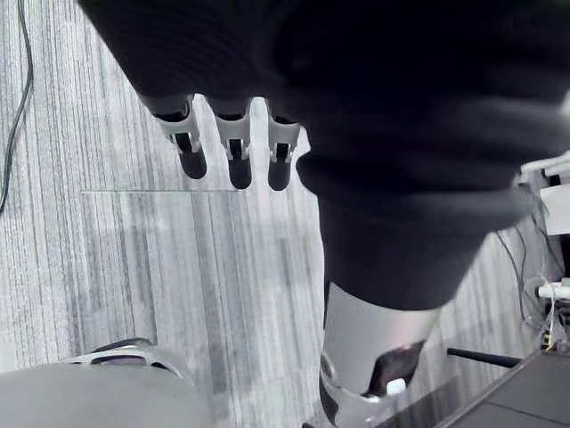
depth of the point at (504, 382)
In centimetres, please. 67.9 cm
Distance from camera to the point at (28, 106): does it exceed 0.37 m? yes
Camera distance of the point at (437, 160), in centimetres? 5.2 cm
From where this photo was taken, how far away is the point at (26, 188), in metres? 0.490 m
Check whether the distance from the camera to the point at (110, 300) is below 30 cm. no
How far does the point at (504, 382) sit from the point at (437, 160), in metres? 0.909 m
